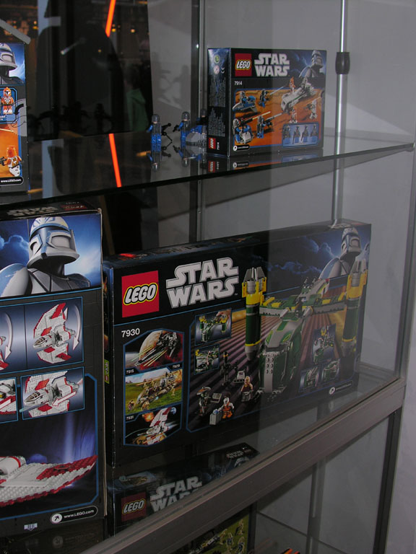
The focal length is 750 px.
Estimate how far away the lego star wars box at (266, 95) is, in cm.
107.9
